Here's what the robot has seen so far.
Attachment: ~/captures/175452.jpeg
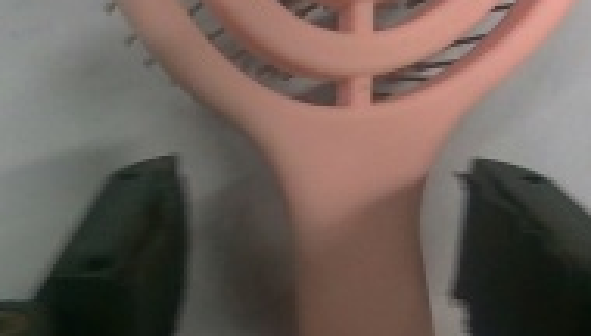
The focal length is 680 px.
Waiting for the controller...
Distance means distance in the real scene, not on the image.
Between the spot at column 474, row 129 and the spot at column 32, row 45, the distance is 79 mm.
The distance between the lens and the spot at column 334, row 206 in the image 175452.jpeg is 95 mm.
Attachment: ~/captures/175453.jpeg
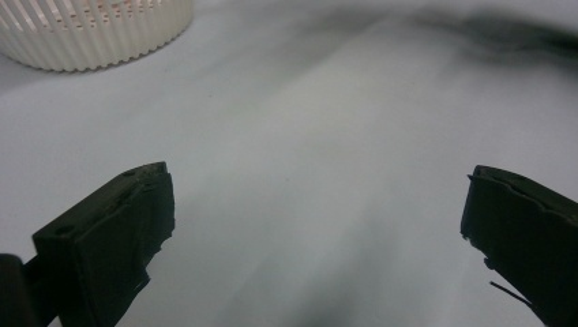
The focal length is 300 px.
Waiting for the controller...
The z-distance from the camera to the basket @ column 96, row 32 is 187 mm.
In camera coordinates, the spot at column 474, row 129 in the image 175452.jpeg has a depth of 120 mm.
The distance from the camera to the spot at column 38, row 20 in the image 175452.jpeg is 116 mm.
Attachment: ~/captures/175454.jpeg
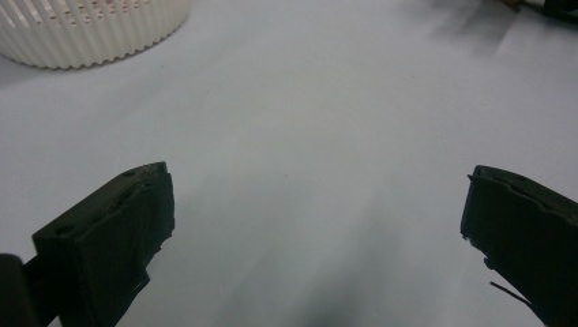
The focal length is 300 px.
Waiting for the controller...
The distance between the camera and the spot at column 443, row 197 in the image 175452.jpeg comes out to 120 mm.
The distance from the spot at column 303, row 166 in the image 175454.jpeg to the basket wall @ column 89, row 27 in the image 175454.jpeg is 160 mm.
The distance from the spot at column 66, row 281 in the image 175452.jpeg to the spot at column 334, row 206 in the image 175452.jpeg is 40 mm.
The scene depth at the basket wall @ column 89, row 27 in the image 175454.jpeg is 184 mm.
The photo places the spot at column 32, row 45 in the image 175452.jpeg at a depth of 117 mm.
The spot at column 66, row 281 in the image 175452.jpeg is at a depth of 68 mm.
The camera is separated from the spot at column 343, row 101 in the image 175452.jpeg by 85 mm.
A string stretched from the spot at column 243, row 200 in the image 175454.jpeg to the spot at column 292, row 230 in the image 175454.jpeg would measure 30 mm.
